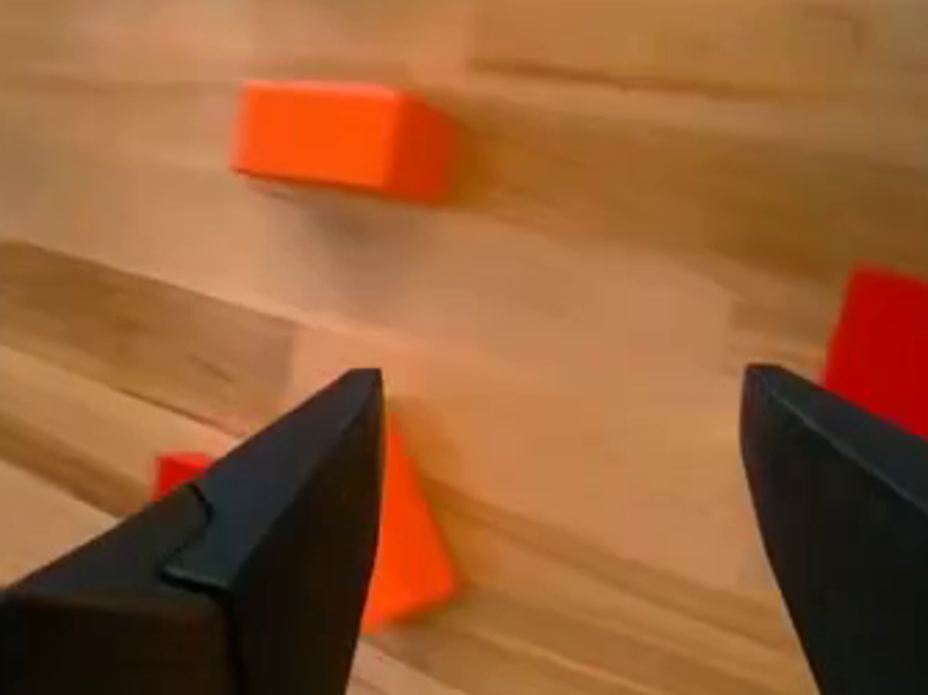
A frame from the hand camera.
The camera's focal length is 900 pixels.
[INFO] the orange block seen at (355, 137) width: 30 mm
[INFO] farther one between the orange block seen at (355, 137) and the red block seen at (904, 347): the orange block
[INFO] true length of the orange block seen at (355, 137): 67 mm
